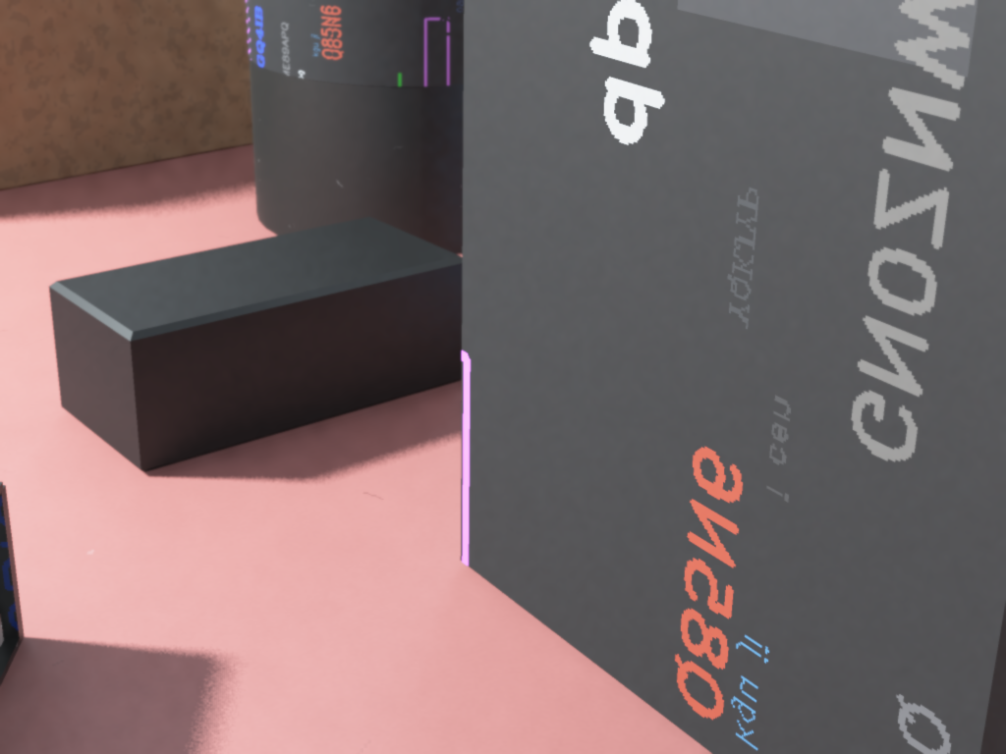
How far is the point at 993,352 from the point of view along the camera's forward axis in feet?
0.459

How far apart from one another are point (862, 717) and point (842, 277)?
4.8cm

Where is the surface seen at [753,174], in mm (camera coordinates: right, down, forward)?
(26, -21, 161)

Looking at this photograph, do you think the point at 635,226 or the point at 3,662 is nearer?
the point at 635,226

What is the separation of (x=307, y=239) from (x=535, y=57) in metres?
0.113

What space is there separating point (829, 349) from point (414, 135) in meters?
0.207

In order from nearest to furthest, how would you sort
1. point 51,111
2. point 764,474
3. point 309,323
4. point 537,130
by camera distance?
point 764,474 < point 537,130 < point 309,323 < point 51,111

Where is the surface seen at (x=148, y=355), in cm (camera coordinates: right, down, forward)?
(-5.7, -0.3, 24.9)

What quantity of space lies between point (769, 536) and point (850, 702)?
2.0cm

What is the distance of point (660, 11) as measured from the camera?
0.550ft

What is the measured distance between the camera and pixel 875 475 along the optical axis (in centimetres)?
15.6

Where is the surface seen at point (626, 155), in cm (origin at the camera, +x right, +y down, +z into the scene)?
(1.4, -2.5, 17.8)

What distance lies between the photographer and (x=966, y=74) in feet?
0.446

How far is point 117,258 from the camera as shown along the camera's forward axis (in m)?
0.357

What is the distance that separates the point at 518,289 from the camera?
7.96 inches

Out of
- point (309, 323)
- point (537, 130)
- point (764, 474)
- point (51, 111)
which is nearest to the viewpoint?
point (764, 474)

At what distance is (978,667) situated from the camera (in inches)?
5.89

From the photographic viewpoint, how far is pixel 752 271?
16.4 centimetres

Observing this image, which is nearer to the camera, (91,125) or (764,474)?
(764,474)

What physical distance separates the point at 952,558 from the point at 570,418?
0.201ft

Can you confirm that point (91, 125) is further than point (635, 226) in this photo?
Yes

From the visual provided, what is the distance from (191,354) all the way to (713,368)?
0.110 meters

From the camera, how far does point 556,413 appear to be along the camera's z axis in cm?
20.1
